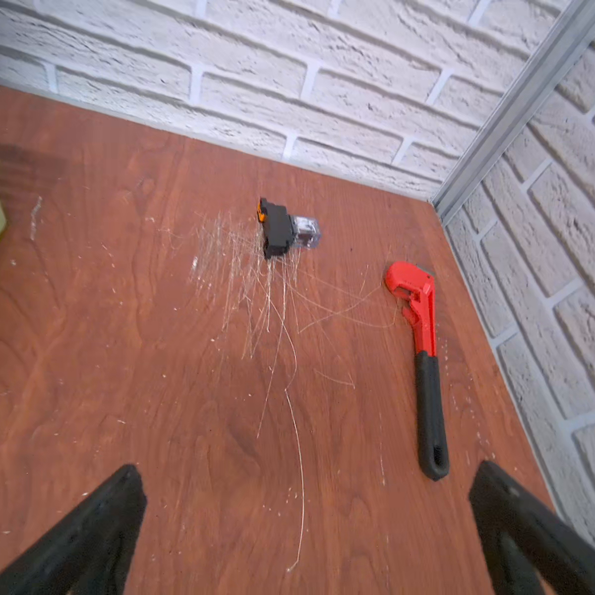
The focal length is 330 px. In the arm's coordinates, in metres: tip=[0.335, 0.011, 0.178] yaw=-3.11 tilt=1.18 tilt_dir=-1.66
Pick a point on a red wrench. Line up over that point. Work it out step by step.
Red wrench: at (423, 330)
Going straight down, the gripper lands at: (240, 546)
Gap right in the picture: about 0.169 m
Gap up in the picture: about 0.187 m
Picture right, in the arm's axes = (cos(yaw), sin(yaw)) = (cos(-3.11), sin(-3.11)) = (-1.000, -0.032)
Picture up, in the arm's axes = (-sin(yaw), cos(yaw)) = (0.032, -1.000)
Move = gap right * picture right + gap up * picture up = 0.169 * (-1.000, -0.032) + 0.187 * (0.032, -1.000) = (-0.163, -0.192) m
New position = tip + move = (0.335, 0.011) + (-0.163, -0.192) = (0.172, -0.181) m
Distance to move = sqrt((-0.163)^2 + (-0.192)^2) = 0.252 m
Lined up to begin with (within 0.02 m)? 0.252 >= 0.02, so no
